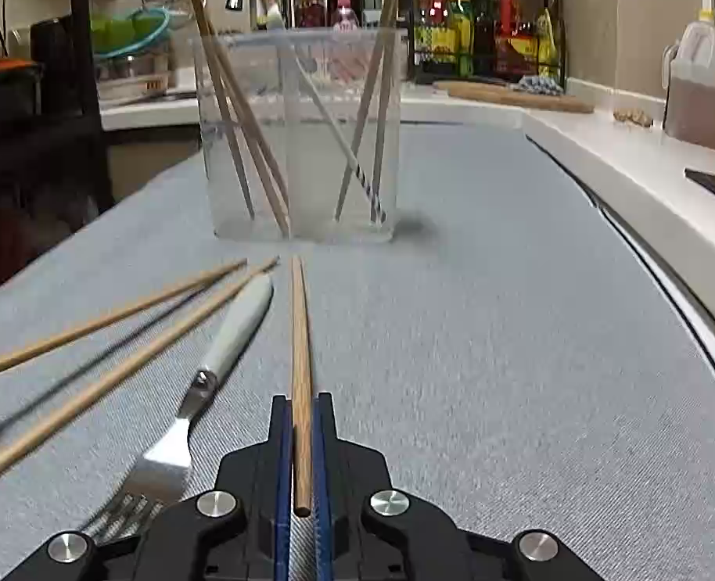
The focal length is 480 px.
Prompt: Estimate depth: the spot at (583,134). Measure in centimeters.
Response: approximately 56.6 cm

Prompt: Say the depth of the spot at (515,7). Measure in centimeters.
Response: approximately 102.6 cm

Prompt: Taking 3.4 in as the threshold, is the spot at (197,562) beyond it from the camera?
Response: no

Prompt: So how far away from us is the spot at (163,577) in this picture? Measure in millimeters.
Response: approximately 58 mm

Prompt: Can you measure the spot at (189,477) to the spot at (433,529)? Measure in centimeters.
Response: approximately 11.5 cm

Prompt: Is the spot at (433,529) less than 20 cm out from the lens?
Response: yes

